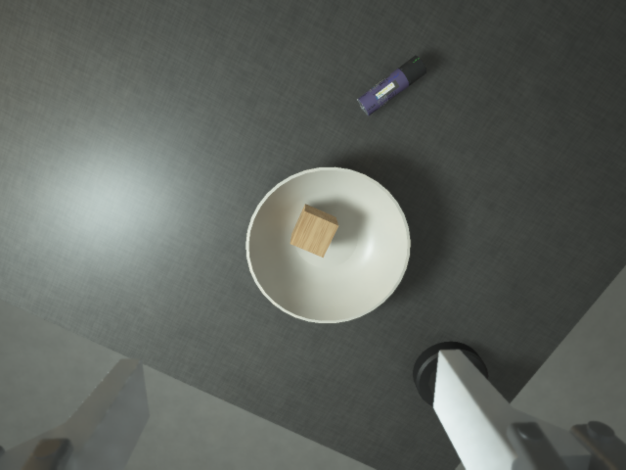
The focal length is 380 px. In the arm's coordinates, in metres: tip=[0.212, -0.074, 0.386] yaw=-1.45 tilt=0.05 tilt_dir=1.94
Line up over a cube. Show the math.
Cube: at (314, 230)
Going straight down, the gripper lands at: (304, 195)
Error right in the image ~ 0.010 m
Error up in the image ~ -0.031 m
Image right, in the arm's axes = (cos(yaw), sin(yaw)) = (cos(-1.45), sin(-1.45)) = (0.121, -0.993)
Image up, in the arm's axes = (-sin(yaw), cos(yaw)) = (0.993, 0.121)
Move = error right * image right + error up * image up = 0.010 * (0.121, -0.993) + (-0.031) * (0.993, 0.121) = (-0.030, -0.014) m
Goal = tip + move = (0.212, -0.074) + (-0.030, -0.014) = (0.182, -0.088) m
Length of the move = sqrt((-0.030)**2 + (-0.014)**2) = 0.033 m
Already lined up (within 0.02 m)? 0.033 >= 0.02, so no
